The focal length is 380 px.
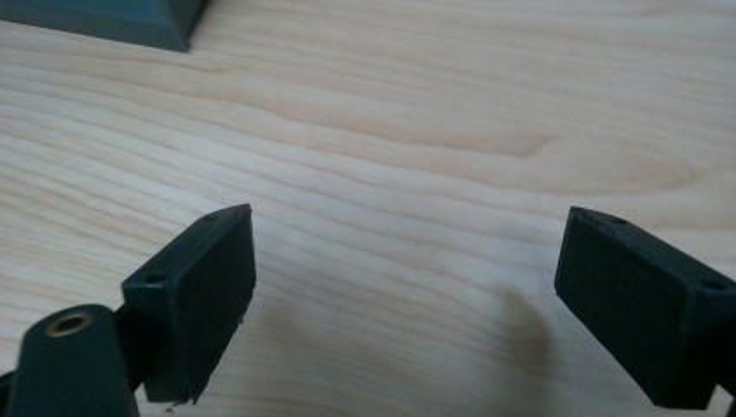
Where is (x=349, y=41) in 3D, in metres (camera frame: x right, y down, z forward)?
(-0.008, -0.075, 0.170)

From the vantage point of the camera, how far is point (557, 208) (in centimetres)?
12.6

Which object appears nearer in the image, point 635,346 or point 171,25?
point 635,346

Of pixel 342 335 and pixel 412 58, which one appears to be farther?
pixel 412 58

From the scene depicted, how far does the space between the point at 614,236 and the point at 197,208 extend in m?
0.117

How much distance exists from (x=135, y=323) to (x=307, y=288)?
5.5 cm

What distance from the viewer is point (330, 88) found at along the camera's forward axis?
0.508ft

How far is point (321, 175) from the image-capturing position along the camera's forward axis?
133 mm

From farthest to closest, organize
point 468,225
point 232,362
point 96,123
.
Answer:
point 96,123 → point 468,225 → point 232,362

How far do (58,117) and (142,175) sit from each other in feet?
0.164

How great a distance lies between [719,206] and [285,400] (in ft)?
0.494

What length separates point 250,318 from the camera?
0.108 m

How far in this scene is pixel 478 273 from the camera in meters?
0.114

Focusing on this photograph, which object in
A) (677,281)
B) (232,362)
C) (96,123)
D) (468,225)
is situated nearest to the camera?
(677,281)

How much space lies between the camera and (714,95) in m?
0.153

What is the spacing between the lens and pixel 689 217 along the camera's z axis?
0.124 metres

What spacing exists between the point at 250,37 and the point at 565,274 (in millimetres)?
160

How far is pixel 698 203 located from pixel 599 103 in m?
0.050

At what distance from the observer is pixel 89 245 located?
0.391 ft

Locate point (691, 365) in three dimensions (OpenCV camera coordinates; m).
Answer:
(0.053, 0.026, 0.062)

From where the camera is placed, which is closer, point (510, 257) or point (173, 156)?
point (510, 257)

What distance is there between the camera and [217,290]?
2.89 inches

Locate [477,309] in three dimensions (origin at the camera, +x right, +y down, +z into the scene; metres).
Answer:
(0.031, 0.029, 0.109)
